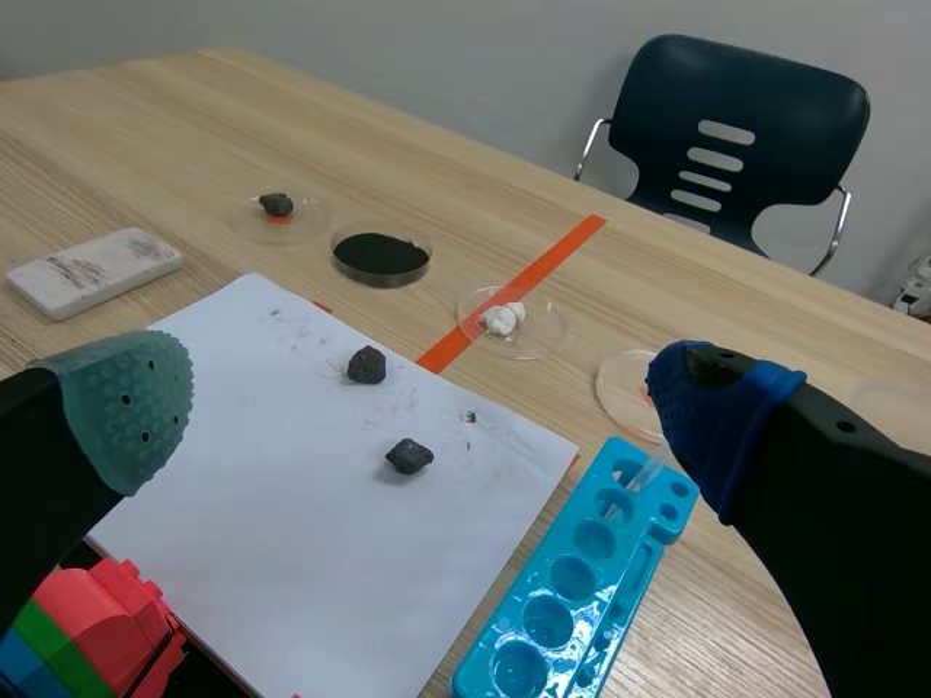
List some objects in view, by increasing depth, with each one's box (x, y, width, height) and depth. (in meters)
- blue test tube rack: [451, 438, 247, 260]; 0.225 m
- red plastic block: [89, 558, 81, 92]; 0.245 m
- white paper sheet: [92, 275, 484, 423]; 0.306 m
- black rock: [385, 438, 48, 38]; 0.332 m
- black rock: [346, 346, 41, 39]; 0.386 m
- clear petri dish: [596, 349, 67, 95]; 0.423 m
- white rock: [480, 305, 38, 32]; 0.447 m
- clear petri dish: [457, 286, 110, 75]; 0.464 m
- petri dish with black powder: [332, 221, 100, 67]; 0.503 m
- black rock: [259, 193, 35, 24]; 0.520 m
- clear petri dish: [230, 190, 100, 56]; 0.539 m
- dark blue chair: [575, 35, 295, 240]; 1.133 m

